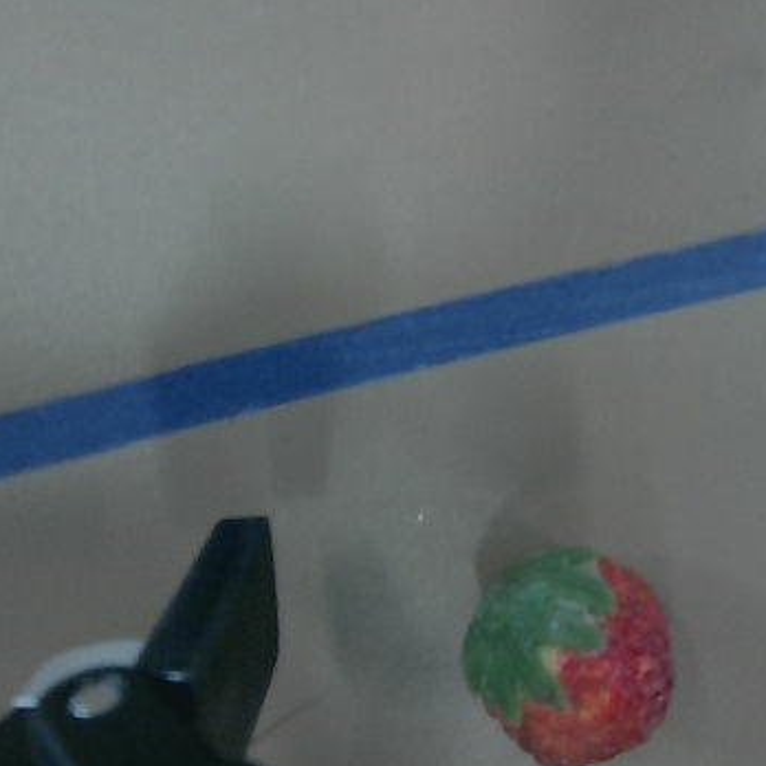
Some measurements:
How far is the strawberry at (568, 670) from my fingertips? 2.0cm
